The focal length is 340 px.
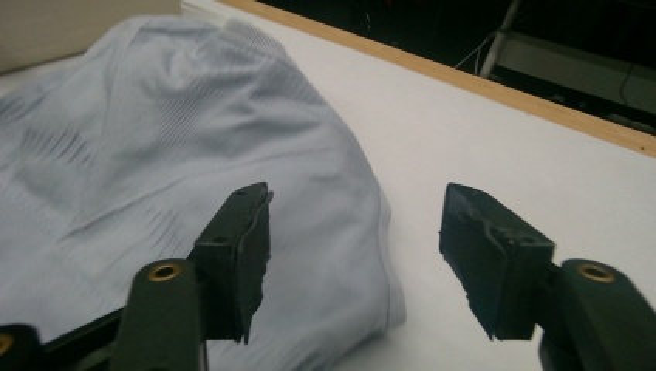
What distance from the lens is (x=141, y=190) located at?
0.19 meters

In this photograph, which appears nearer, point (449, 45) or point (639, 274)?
point (639, 274)

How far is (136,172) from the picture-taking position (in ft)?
0.65

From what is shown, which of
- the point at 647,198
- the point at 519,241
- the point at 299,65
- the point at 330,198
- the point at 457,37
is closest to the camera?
the point at 519,241

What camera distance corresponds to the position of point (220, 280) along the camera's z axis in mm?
67

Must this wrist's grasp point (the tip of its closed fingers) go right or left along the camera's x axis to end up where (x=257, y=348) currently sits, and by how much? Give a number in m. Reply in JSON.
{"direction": "left", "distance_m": 0.039}

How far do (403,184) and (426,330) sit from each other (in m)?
0.11

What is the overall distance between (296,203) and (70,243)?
4.83 inches

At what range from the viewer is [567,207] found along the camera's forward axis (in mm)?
250

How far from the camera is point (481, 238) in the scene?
77 millimetres

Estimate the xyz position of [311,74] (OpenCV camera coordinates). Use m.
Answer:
(-0.017, -0.120, 0.366)

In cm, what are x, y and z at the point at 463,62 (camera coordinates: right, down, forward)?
(65.9, -59.6, 162.3)

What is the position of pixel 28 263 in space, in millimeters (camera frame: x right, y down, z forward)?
(-153, 40, 171)

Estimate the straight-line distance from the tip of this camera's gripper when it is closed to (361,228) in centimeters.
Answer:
7.7

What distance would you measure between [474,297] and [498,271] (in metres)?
0.01

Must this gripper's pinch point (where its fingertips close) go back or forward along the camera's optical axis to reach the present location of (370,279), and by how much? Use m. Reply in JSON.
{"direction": "forward", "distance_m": 0.057}

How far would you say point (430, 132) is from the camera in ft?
1.01

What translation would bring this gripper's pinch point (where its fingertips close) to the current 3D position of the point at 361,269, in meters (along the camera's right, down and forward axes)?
(0.008, 0.036, 0.059)

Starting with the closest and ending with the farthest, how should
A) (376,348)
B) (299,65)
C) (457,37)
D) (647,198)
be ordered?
(376,348), (647,198), (299,65), (457,37)

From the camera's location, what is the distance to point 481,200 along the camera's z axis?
0.09m

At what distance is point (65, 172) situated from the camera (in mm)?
203

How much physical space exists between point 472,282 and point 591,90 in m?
1.74

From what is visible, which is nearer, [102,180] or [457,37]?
[102,180]

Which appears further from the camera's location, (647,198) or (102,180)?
(647,198)

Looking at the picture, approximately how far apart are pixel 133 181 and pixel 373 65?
29.7 cm

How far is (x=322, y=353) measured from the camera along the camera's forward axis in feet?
0.49

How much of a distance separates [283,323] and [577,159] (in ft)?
0.97
